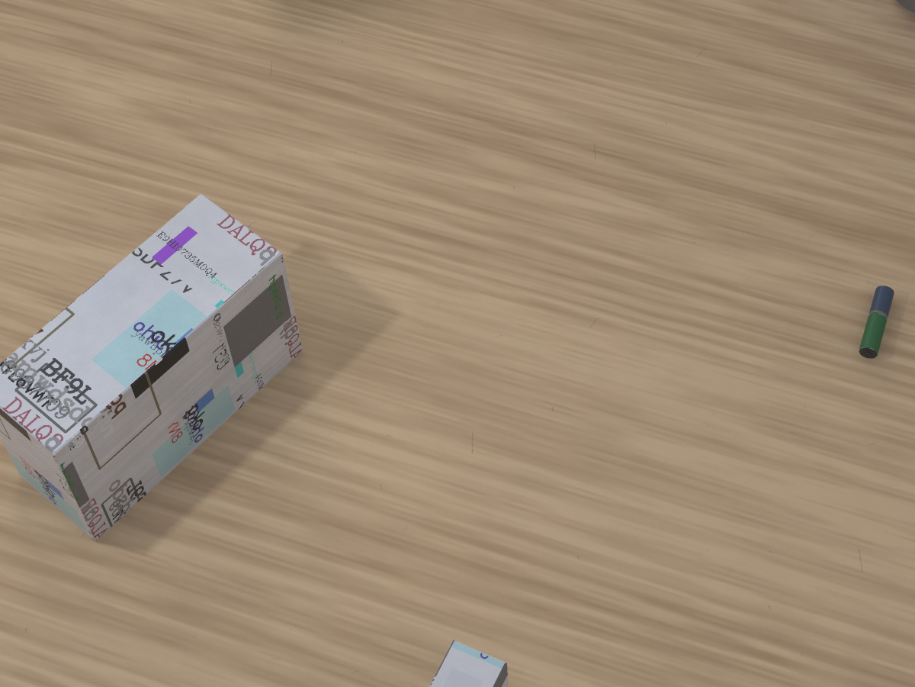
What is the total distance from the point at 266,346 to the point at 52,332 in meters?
0.121

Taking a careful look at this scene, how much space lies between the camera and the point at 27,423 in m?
0.886

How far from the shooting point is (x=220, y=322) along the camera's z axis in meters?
0.928

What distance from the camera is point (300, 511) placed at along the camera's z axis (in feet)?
3.148

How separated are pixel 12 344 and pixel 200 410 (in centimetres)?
13.8

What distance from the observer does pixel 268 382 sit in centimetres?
100.4

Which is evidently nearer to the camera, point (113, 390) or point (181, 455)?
point (113, 390)

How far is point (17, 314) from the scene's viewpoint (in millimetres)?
1038

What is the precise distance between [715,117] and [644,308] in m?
0.148

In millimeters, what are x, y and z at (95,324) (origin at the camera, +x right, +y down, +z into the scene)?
(-185, -10, 917)

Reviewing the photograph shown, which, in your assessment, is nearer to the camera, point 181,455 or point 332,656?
point 332,656

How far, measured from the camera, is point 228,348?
0.949 meters

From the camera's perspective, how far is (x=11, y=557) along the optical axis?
952mm

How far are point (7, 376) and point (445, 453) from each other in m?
0.236

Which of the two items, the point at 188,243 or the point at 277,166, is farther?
the point at 277,166

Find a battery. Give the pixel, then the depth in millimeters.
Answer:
(876, 322), 996 millimeters

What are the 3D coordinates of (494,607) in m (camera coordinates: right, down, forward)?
(0.019, 0.136, 0.924)

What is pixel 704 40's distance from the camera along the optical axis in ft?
3.707
